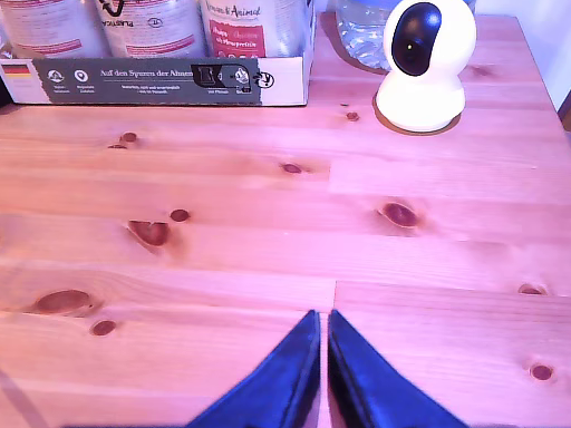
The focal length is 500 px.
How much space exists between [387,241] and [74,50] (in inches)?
14.23

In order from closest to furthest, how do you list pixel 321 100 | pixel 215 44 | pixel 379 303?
pixel 379 303 < pixel 215 44 < pixel 321 100

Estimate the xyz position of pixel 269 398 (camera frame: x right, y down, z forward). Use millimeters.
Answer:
(-3, 32, 86)

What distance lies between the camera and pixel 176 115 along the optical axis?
523 mm

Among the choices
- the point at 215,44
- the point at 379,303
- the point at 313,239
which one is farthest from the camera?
the point at 215,44

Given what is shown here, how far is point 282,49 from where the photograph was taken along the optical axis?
0.49 metres

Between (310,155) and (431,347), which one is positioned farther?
(310,155)

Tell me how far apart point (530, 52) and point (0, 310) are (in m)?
0.59

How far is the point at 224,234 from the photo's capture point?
396 millimetres

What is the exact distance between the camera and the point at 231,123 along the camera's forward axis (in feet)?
1.66

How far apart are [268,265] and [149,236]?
0.326 feet

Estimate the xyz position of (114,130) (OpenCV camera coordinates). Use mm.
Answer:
(-167, -81, 509)

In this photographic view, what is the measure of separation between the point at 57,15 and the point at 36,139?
0.389ft

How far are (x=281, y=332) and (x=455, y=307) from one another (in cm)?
11.8

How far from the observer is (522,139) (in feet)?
1.51

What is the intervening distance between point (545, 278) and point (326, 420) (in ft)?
0.61

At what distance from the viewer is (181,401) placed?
0.30m

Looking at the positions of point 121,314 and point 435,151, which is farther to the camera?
point 435,151

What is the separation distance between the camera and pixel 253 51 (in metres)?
0.49

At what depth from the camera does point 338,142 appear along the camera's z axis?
47.5 centimetres

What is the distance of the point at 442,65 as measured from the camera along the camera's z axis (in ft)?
1.41

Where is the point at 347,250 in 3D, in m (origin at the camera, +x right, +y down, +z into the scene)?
(0.046, 0.027, 0.376)

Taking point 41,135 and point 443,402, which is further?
point 41,135
